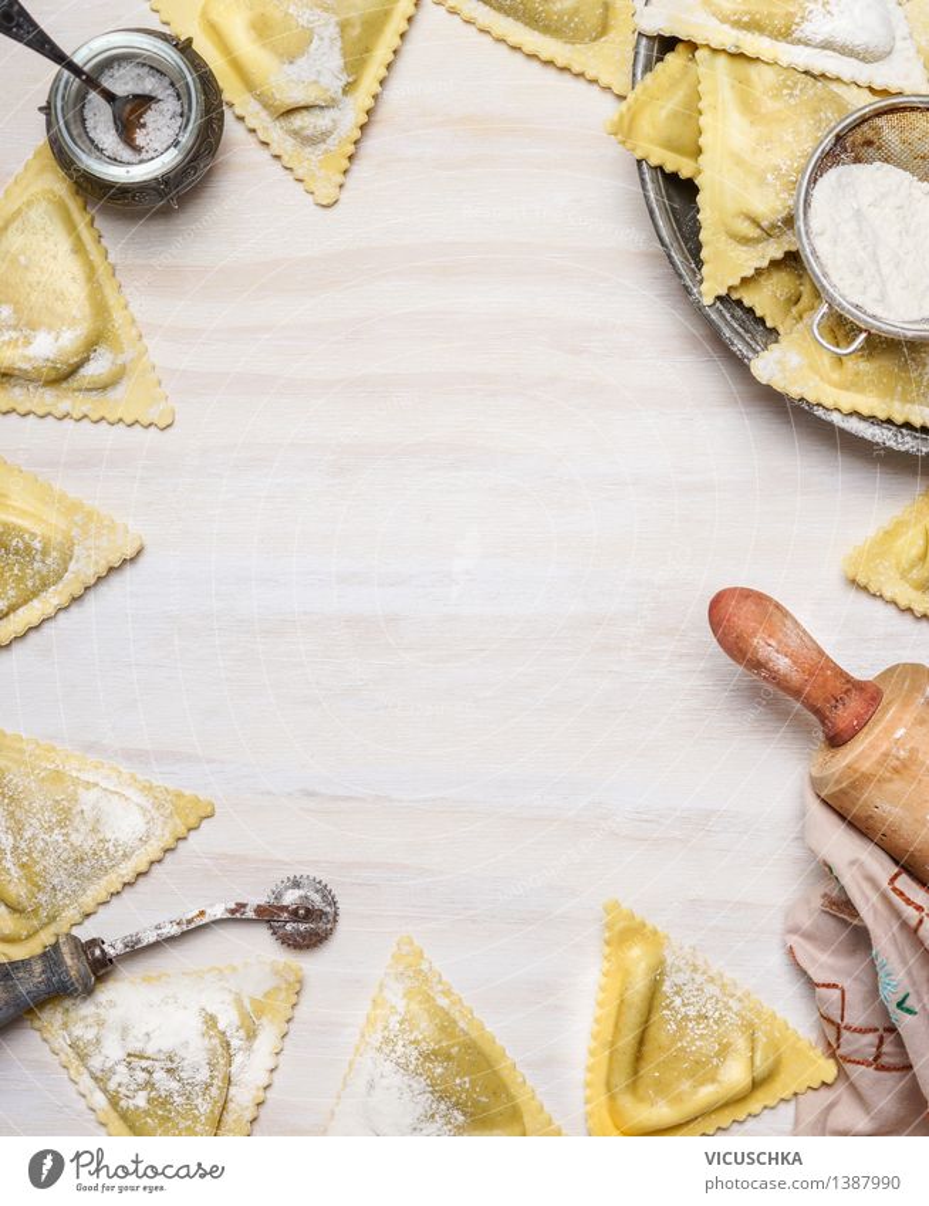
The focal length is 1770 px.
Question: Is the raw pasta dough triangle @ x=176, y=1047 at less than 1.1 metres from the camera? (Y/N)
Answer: Y

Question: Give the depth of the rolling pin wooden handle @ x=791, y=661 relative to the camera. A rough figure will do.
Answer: 0.77 metres

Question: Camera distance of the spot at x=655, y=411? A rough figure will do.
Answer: 0.84 metres

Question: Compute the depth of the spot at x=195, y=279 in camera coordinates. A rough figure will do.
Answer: 0.84 metres

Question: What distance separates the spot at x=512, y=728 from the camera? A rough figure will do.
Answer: 0.85 metres

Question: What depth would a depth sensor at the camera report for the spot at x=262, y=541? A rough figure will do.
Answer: 0.85 metres

